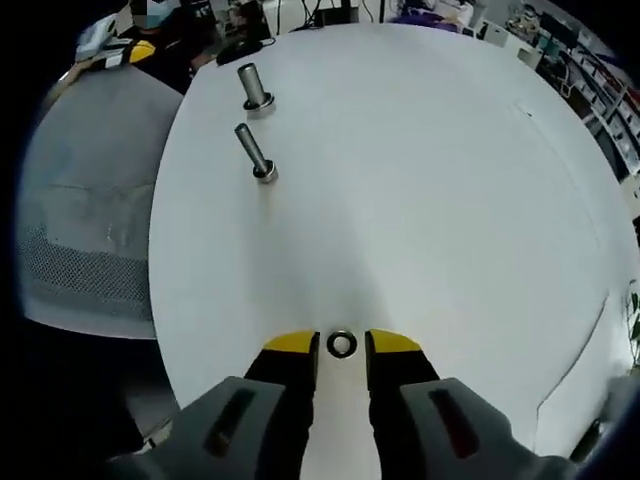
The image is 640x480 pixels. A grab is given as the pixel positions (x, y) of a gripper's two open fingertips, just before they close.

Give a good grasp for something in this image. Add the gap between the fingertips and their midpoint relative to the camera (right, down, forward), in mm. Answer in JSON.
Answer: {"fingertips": [[245, 164], [265, 145]], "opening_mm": 22, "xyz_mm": [-59, -64, 144]}

